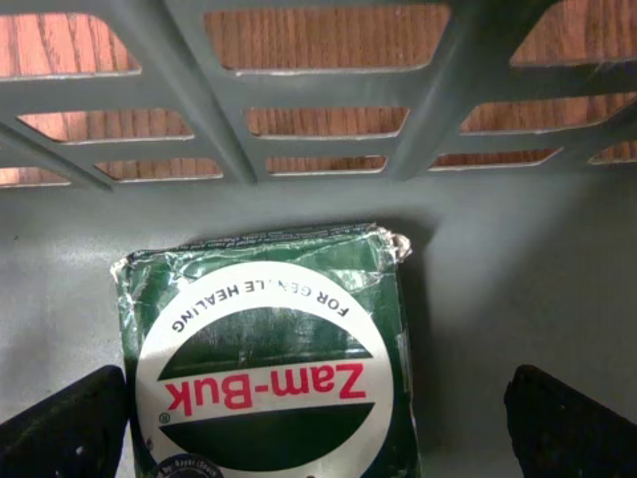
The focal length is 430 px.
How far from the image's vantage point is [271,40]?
0.120m

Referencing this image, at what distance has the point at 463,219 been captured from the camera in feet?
0.379

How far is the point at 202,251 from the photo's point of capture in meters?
0.095

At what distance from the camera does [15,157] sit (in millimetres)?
86

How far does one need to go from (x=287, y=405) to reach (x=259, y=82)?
6.6 centimetres

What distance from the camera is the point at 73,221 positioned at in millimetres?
116

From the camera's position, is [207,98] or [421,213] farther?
[421,213]

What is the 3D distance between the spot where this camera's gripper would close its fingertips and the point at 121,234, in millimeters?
66

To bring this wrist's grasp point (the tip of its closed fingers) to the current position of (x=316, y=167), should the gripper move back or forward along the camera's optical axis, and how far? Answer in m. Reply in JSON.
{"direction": "forward", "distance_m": 0.018}

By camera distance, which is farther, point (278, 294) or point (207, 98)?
point (278, 294)

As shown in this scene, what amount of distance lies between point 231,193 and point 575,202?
92mm

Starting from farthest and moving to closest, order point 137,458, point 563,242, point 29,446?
point 563,242
point 137,458
point 29,446

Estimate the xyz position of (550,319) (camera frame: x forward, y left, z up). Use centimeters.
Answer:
(11.5, -6.2, -2.1)

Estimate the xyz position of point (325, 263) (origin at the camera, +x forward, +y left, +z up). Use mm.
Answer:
(93, -1, -5)

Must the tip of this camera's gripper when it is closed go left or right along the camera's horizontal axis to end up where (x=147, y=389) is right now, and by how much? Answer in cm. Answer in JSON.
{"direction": "left", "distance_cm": 3.5}

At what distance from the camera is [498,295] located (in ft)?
0.378

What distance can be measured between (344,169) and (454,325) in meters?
0.051

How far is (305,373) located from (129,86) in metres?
0.064

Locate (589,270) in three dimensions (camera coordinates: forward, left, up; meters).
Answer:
(0.115, -0.073, -0.008)

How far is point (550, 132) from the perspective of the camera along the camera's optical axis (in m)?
0.085

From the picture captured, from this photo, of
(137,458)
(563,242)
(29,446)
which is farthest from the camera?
(563,242)

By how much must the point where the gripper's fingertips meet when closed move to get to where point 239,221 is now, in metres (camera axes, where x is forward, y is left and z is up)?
(0.020, 0.019, 0.039)

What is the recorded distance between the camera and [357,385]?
9.2cm

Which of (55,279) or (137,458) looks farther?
(55,279)

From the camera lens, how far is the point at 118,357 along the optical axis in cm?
11.5

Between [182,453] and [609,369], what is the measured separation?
0.110 meters

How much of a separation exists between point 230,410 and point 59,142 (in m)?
0.064
